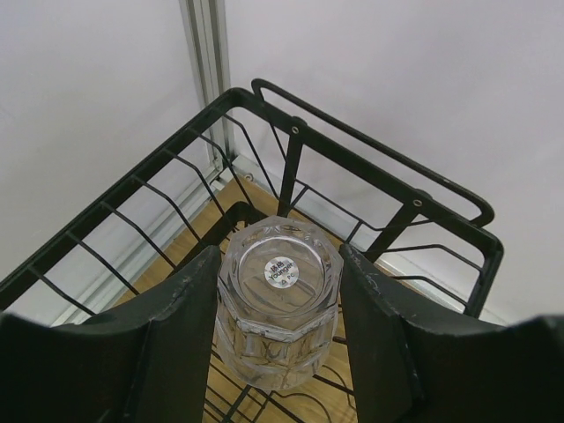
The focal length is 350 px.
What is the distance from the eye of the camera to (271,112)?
0.240 m

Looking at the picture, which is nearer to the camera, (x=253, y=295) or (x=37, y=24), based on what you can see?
(x=253, y=295)

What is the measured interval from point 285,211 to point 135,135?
17.9cm

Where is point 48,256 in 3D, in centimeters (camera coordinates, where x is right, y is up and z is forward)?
(-12.4, -2.2, 17.9)

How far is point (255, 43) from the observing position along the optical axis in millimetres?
340

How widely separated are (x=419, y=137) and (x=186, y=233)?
306 millimetres

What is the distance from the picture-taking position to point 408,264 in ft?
1.543

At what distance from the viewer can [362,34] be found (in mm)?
267

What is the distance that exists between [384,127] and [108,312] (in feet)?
0.979

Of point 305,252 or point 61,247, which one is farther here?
point 61,247

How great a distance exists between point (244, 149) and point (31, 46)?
1.014 ft

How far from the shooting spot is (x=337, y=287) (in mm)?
145

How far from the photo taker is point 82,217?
187mm

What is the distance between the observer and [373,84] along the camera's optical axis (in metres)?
0.296

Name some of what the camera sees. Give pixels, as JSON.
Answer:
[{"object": "clear glass cup", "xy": [278, 308]}]

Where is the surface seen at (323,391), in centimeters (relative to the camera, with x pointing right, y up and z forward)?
(4.1, -19.0, 36.6)

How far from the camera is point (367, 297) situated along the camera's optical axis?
102 mm

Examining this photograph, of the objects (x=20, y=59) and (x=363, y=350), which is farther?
(x=20, y=59)
